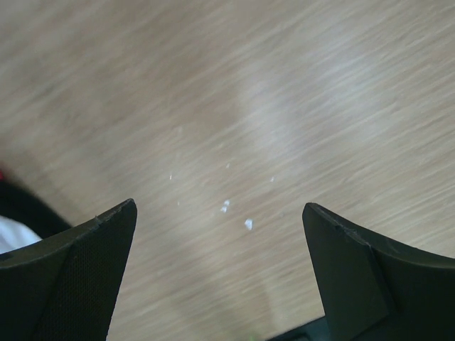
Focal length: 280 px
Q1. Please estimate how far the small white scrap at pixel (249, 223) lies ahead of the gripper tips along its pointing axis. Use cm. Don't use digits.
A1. Eleven centimetres

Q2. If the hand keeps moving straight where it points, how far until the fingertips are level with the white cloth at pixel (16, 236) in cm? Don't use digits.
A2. Five centimetres

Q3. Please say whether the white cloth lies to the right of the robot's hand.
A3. No

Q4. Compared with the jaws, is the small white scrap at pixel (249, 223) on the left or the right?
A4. Right

